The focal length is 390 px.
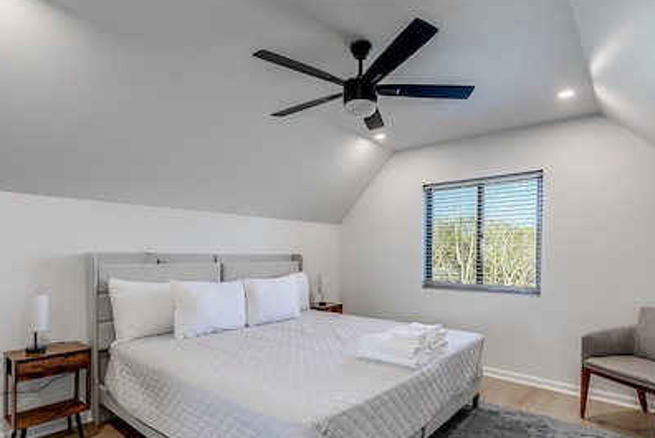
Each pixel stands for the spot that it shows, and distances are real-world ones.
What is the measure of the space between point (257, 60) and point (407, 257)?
2874 mm

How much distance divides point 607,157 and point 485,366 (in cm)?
227

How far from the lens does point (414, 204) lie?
182 inches

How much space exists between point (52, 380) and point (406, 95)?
3161 mm

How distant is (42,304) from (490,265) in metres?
3.92

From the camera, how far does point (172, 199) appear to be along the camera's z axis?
3.60 m

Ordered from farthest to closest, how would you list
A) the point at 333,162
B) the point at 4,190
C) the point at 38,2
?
the point at 333,162 > the point at 4,190 > the point at 38,2

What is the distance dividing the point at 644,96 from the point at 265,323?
319 centimetres

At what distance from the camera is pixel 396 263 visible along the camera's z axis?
4.74 m

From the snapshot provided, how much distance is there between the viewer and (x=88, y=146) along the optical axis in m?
2.79

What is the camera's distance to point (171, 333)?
10.0 ft

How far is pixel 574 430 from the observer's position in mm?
2724

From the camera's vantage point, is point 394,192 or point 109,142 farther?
point 394,192

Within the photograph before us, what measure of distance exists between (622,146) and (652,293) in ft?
4.12

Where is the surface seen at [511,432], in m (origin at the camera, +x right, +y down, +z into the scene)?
(1.33, 1.55, 2.70)

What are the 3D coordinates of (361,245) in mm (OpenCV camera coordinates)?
(446, 380, 5133)

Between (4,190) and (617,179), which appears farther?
(617,179)

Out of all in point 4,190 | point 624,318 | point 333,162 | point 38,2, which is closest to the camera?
point 38,2

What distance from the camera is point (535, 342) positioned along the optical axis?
3.70 meters

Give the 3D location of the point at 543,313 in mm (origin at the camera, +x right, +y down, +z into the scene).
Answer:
(2062, 921, 3679)

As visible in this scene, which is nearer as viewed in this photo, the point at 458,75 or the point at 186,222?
the point at 458,75

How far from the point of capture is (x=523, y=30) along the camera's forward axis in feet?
7.57

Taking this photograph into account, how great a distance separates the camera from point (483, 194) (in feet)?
13.8
